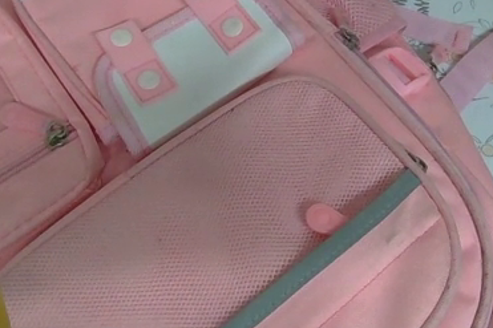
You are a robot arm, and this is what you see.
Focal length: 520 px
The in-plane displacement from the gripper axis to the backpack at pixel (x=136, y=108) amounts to 7 centimeters to the left and 5 centimeters down.
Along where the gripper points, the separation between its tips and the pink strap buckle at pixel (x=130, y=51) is 22 centimeters.
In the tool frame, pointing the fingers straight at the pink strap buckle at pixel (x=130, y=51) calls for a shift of 8 centimeters to the left and 3 centimeters down.
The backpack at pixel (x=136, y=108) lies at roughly 29 centimeters from the camera.
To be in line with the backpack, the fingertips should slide 7 centimeters to the left.
